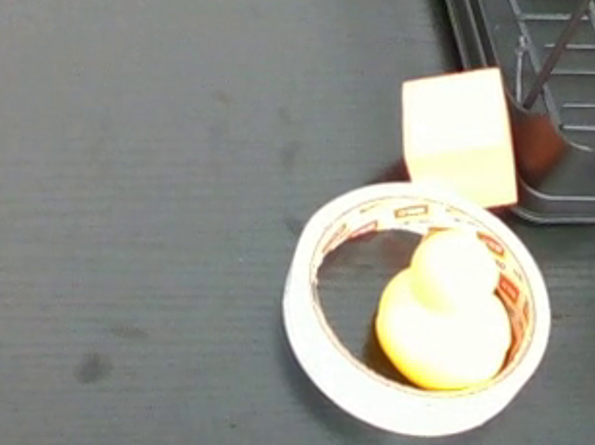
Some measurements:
[request] Sharing only one half of the picture, left or right, which half would mostly leave out the white tape roll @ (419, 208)?
[reply] left
[request] Would the horizontal pixel coordinate of the centre be larger than that of the white tape roll?
[reply] no
